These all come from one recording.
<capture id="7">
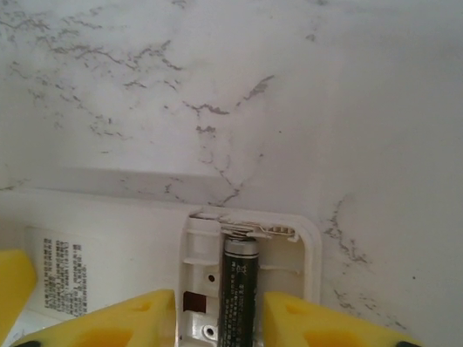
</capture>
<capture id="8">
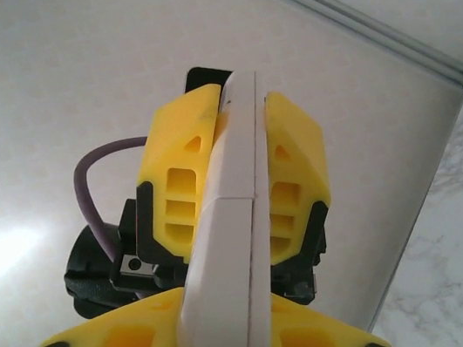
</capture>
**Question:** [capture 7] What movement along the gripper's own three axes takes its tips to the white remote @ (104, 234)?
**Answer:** Left by 0.037 m, up by 0.008 m, forward by 0.023 m

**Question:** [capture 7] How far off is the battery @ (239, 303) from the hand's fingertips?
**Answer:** ~0.006 m

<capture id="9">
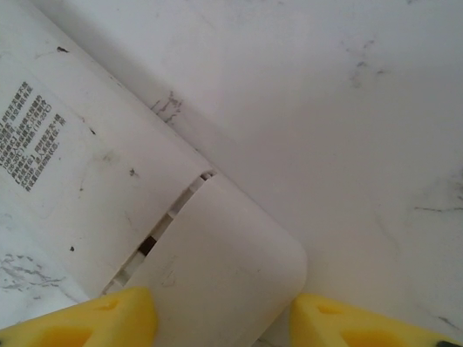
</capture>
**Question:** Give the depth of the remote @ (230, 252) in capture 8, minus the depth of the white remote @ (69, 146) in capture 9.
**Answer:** -0.031 m

